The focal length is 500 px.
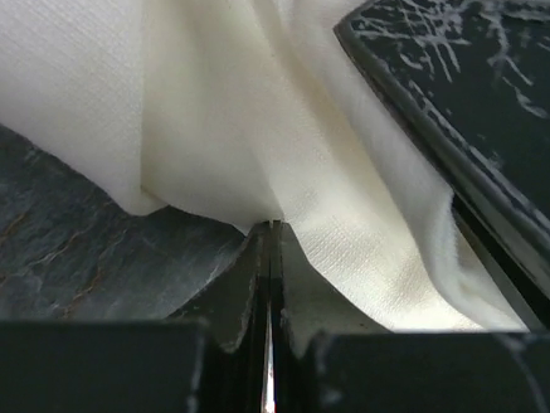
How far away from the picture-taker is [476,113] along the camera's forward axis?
0.252 ft

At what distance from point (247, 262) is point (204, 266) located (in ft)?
0.123

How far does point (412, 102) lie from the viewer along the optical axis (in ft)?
0.261

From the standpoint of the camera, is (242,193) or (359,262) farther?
(359,262)

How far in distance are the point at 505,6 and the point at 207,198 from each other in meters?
0.084

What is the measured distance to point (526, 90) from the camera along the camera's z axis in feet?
0.249

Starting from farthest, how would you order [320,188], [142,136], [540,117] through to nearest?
[320,188], [142,136], [540,117]

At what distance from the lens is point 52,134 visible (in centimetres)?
11.1

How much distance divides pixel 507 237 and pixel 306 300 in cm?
3.6

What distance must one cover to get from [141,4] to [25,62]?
28mm

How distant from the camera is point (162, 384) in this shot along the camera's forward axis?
33mm

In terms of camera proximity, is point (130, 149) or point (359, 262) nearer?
point (130, 149)

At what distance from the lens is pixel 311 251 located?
0.151m

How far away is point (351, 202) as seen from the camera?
0.478ft

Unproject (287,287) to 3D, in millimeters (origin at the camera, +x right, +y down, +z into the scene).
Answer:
(2, 16, 98)

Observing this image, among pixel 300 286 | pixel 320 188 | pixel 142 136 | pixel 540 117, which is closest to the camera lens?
pixel 540 117

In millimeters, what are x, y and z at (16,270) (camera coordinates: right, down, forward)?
(-62, 15, 119)

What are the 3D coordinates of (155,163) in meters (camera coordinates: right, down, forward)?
(-0.030, -0.011, 0.124)

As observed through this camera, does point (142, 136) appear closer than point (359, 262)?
Yes

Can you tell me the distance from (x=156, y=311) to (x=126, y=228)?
2.7cm

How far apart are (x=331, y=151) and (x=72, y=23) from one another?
7.1 cm

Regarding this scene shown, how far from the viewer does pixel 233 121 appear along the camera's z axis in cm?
12.6

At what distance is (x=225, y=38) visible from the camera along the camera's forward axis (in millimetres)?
117
